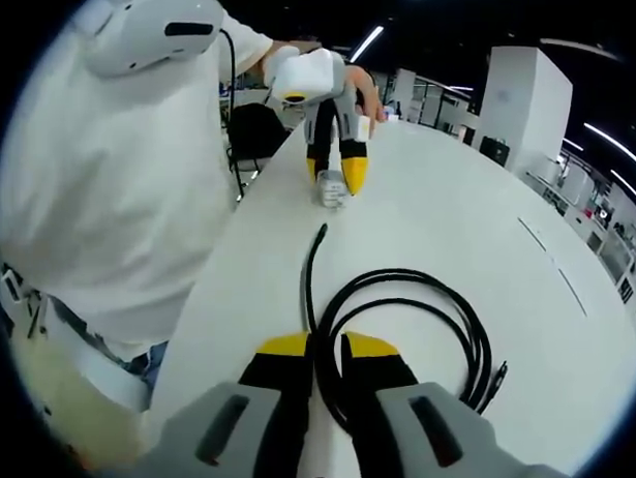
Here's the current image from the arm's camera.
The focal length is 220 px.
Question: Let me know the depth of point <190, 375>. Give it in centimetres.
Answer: 10.6 cm.

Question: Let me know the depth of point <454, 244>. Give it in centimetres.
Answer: 24.6 cm.

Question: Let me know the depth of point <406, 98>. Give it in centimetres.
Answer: 458.8 cm.

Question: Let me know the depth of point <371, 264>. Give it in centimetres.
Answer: 20.7 cm.

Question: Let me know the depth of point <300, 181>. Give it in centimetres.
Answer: 34.1 cm.

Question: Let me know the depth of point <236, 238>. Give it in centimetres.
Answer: 21.9 cm.

